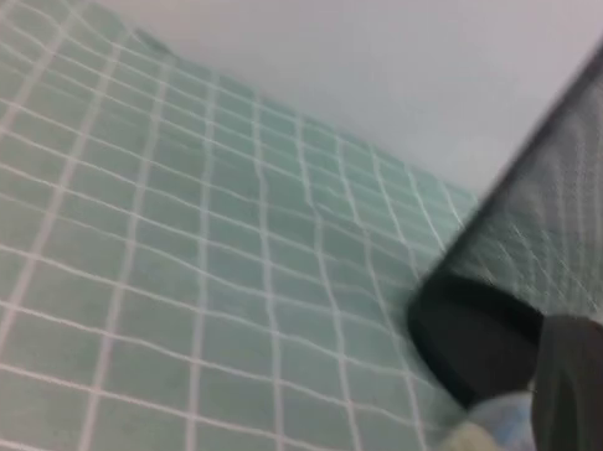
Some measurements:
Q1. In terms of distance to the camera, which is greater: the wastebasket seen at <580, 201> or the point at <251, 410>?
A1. the wastebasket seen at <580, 201>

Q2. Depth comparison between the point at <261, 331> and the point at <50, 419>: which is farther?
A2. the point at <261, 331>

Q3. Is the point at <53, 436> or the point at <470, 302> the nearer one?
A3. the point at <53, 436>

